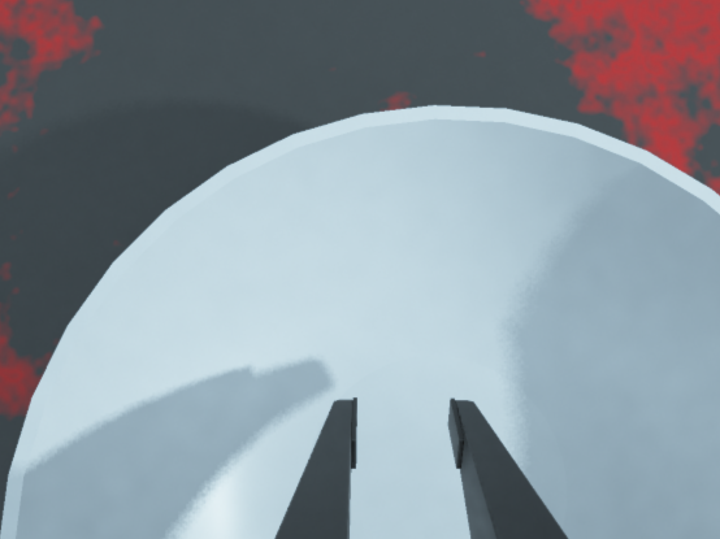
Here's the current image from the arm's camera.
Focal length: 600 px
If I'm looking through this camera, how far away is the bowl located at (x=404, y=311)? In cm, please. ~16.5 centimetres
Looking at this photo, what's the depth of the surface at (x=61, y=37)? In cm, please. ~18.9 centimetres
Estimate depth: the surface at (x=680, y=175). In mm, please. ~121 millimetres
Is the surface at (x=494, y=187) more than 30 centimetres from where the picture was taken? Nope
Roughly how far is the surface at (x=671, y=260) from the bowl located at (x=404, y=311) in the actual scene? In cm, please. ~6.8 centimetres
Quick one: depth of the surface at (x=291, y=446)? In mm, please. ~162 millimetres
